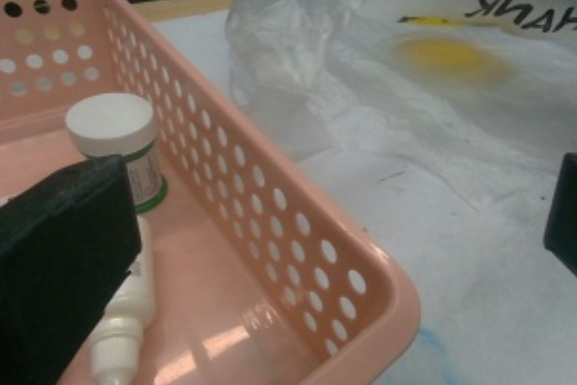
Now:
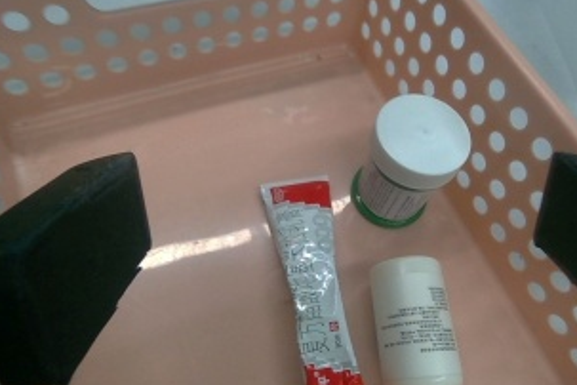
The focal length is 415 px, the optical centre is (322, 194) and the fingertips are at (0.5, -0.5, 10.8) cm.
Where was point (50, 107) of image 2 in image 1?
out of view
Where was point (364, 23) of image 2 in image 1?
[117, 74]
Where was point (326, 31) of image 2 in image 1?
[88, 85]
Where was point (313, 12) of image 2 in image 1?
[66, 68]
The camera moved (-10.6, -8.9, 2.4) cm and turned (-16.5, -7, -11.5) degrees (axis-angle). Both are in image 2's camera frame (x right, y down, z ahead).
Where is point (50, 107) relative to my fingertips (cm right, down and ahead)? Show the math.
Same point in image 1: out of view, so can't triangulate
Estimated depth ~ 20.4 cm
Right of the camera = (x - centre x) * depth / focal length = (50 - 322) * 20.4 / 415 = -13.4 cm
Down from the camera = (y - centre y) * depth / focal length = (107 - 194) * 20.4 / 415 = -4.3 cm
Offset = (right, down, depth) - fingertips = (-13.4, -4.3, 20.4) - (0.5, -0.5, 10.8) = (-13.9, -3.8, 9.6) cm
Would the fingertips close on that exact spot? no
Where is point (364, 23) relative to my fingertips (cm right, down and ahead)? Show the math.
Same point in image 1: (117, 74)
Lens distortion: small
Without the rotation = (117, 74) rotated by (16.5, 7, 11.5) degrees = (194, -100)
Shift in x = 194 - 364 = -170 px
Pixels from centre = 194 - 322 = -128 px
Depth = (focal length * move right - pixels from centre * move ahead) / shift = (415 * (-10.6) - (-128) * 2.4) / (-170) = (-4399 - (-307.2)) / (-170) = -4091.8 / (-170) = 24.1 cm
Right of the camera = (x - centre x) * depth / focal length = (364 - 322) * 24.1 / 415 = 2.4 cm
Down from the camera = (y - centre y) * depth / focal length = (23 - 194) * 24.1 / 415 = -9.9 cm
Offset = (right, down, depth) - fingertips = (2.4, -9.9, 24.1) - (0.5, -0.5, 10.8) = (1.9, -9.4, 13.3) cm
Would the fingertips close on that exact spot? no
